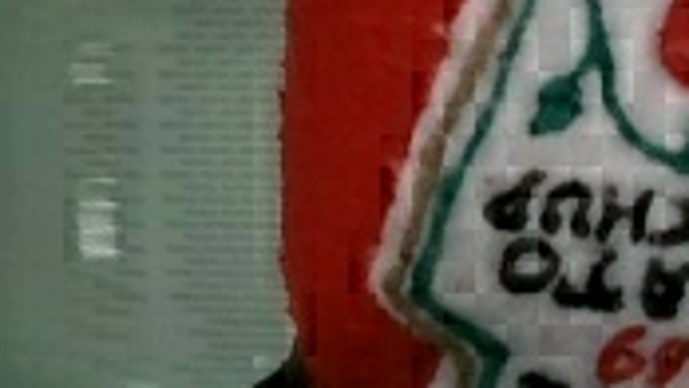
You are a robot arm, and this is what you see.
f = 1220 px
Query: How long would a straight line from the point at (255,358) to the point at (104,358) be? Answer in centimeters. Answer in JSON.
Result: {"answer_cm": 4.6}
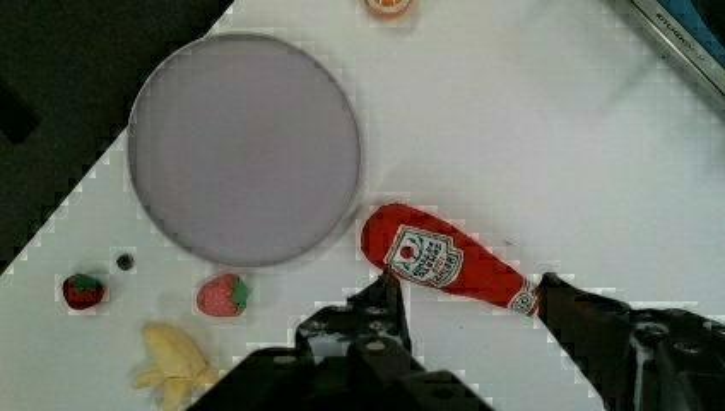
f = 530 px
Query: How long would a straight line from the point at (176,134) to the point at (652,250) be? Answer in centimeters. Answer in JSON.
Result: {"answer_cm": 52.4}
